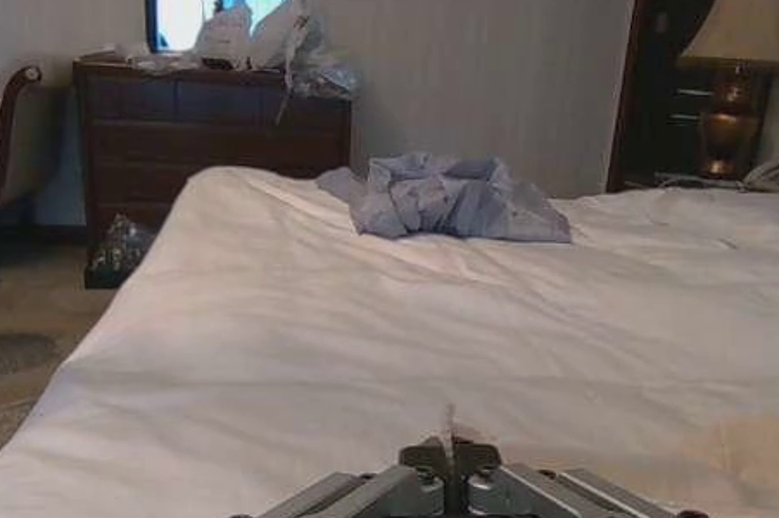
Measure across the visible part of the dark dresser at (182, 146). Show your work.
True size ~ 115.4 cm
Edge pixels: (83, 155), (349, 133)
Size in the image = sqrt((349 - 83)**2 + (155 - 133)**2) = 267 px
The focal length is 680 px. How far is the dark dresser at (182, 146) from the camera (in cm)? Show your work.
Distance = focal length * true size / size in the image = 680 * 115.4 / 267 = 293.9 cm
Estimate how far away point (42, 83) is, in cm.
259.8
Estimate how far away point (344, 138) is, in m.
3.107
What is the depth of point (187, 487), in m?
0.396
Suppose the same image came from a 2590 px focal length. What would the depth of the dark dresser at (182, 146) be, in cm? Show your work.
Distance = focal length * true size / size in the image = 2590 * 115.4 / 267 = 1119.4 cm
